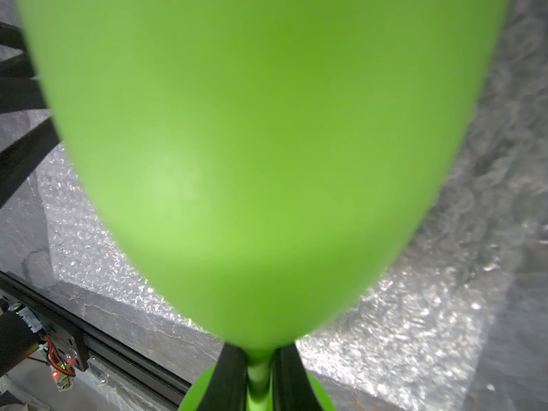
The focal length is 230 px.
In this photo, of the spot at pixel <231, 339> and the spot at pixel <17, 212>, the more distant one is the spot at pixel <17, 212>.
Relative to the camera, the spot at pixel <2, 334> sits at a depth of 25.7cm.
The camera sees the spot at pixel <500, 295> at a depth of 10.2cm.
The spot at pixel <450, 172> appears at a camera distance of 9.3cm.
The camera's distance to the spot at pixel <512, 111> comes out to 8.2cm.
distance from the spot at pixel <231, 339> to the spot at pixel <2, 334> is roughly 38.5cm
Measured in 3D, the distance from the spot at pixel <512, 111> to the spot at pixel <450, 172> is 2.4cm.
Between the spot at pixel <500, 295> and the spot at pixel <435, 278>, the distance is 2.3cm.
